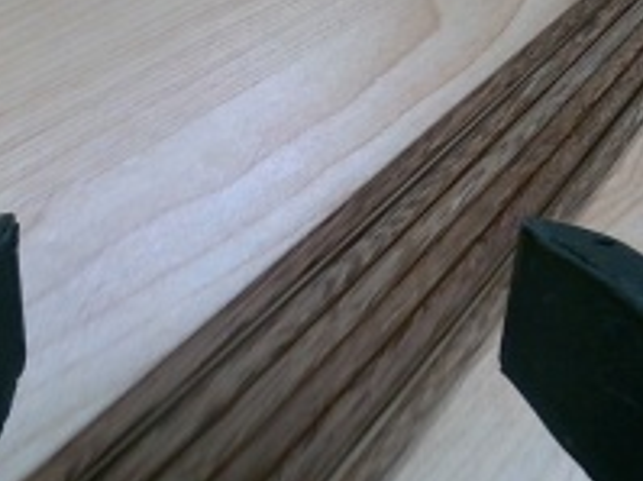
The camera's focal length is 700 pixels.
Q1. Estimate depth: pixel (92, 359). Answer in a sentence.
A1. That's 5.4 in.

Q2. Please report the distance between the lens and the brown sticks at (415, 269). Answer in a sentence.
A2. It's 6.4 in away.

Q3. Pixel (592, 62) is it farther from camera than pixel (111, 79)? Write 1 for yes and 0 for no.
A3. 1

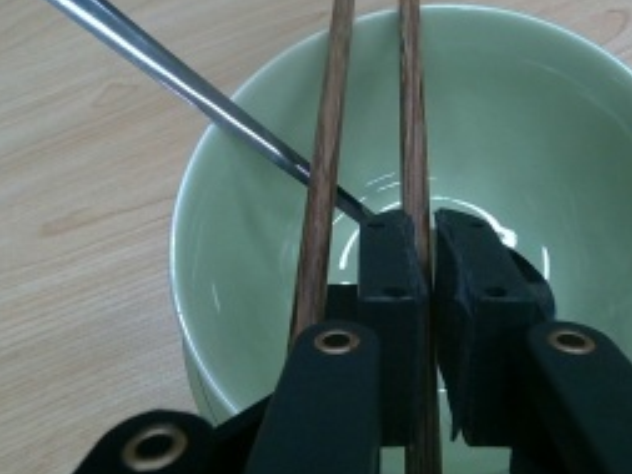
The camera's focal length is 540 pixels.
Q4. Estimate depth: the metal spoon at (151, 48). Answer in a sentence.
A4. That's 5.3 in.

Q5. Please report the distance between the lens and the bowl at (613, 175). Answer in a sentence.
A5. It's 5.3 in away.

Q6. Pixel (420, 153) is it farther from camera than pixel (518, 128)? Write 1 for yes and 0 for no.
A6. 0

